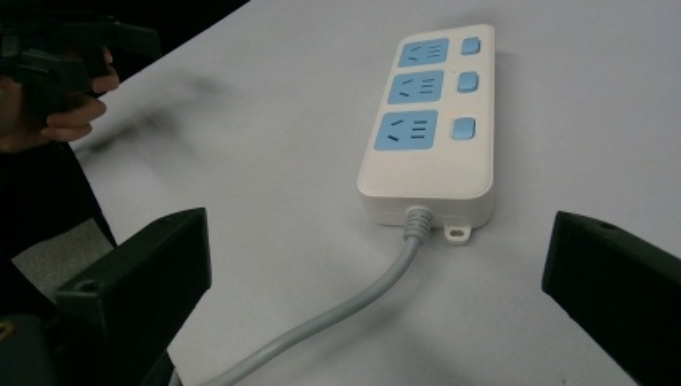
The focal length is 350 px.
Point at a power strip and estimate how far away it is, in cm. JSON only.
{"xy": [426, 169], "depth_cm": 18.5}
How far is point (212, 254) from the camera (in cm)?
23.8
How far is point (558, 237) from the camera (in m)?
0.081
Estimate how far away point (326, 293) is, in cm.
19.1
